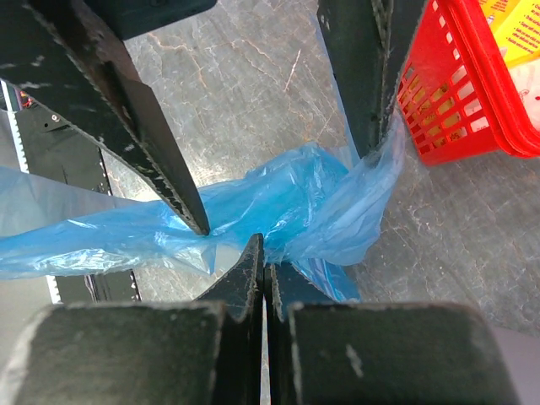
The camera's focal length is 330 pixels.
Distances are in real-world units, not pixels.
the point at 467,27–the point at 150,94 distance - 0.225m
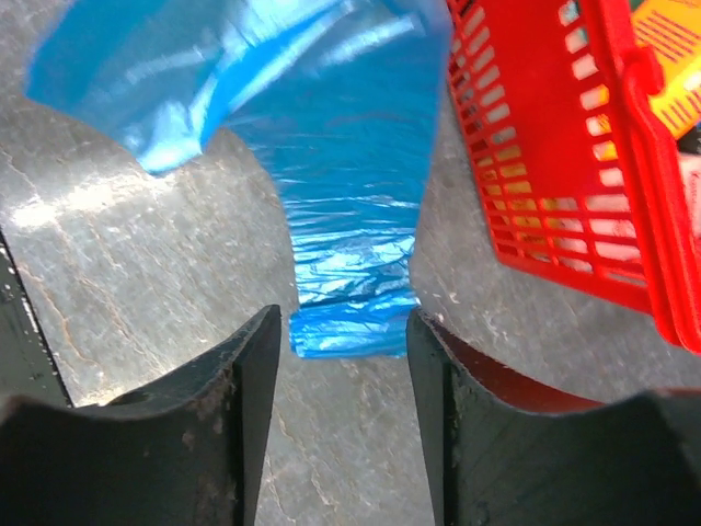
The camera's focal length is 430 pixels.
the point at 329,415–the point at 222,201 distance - 0.232m
